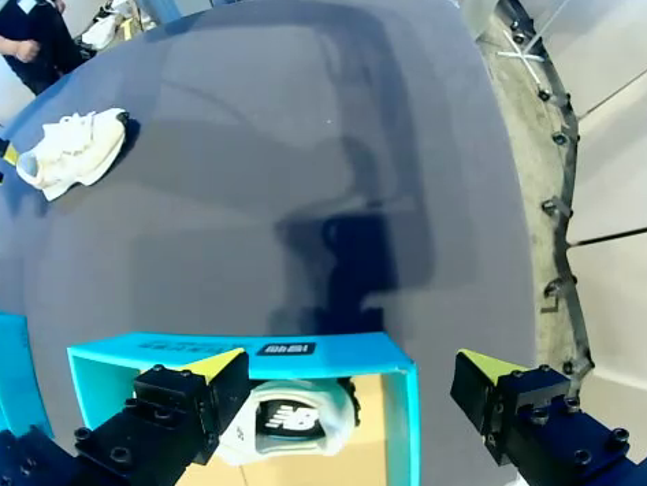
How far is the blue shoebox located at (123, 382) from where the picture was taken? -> 30.1 cm
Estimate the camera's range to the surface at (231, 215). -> 37.2 cm
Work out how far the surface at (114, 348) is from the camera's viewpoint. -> 24.6 cm
